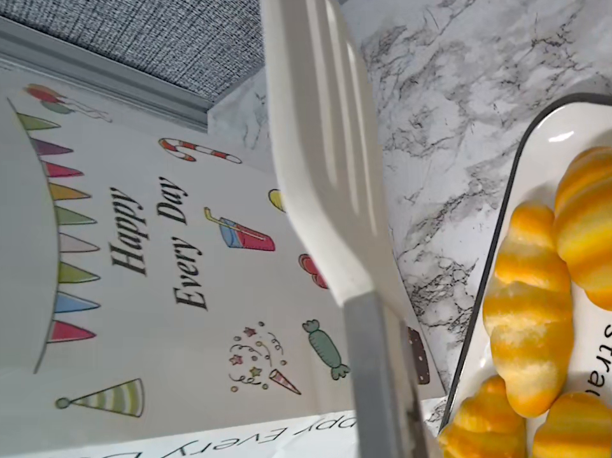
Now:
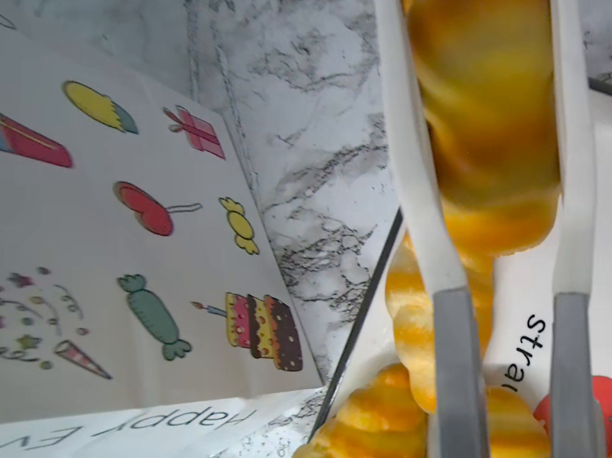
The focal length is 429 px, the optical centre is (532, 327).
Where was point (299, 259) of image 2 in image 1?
[424, 293]
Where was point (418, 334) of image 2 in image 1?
[507, 349]
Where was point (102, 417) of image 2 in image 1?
[298, 421]
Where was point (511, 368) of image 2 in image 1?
[593, 375]
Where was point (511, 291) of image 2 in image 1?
[588, 305]
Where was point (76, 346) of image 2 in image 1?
[280, 373]
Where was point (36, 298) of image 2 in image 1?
[258, 342]
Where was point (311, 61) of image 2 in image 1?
[423, 132]
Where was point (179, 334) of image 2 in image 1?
[341, 360]
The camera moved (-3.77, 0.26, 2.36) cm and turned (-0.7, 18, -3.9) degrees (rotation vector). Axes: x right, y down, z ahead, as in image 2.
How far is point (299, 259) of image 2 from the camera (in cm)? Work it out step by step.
In image 1: (424, 293)
Lens distortion: small
Corrected for the turn = (424, 293) rotated by (0.7, -18, 3.9) degrees = (266, 269)
Disparity in x = 266 - 299 = -33 px
Pixels from centre = 266 - 532 = -266 px
Depth = (focal length * move right - pixels from centre * move ahead) / disparity = (429 * (-3.77) - (-266) * 2.36) / (-33) = (-1617.33 - (-627.76)) / (-33) = -989.57 / (-33) = 30.0 cm
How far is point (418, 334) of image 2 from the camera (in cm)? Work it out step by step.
In image 1: (507, 349)
Lens distortion: small
Corrected for the turn = (507, 349) rotated by (0.7, -18, 3.9) degrees = (363, 338)
Disparity in x = 363 - 418 = -55 px
Pixels from centre = 363 - 532 = -169 px
Depth = (focal length * move right - pixels from centre * move ahead) / disparity = (429 * (-3.77) - (-169) * 2.36) / (-55) = (-1617.33 - (-398.84)) / (-55) = -1218.49 / (-55) = 22.2 cm
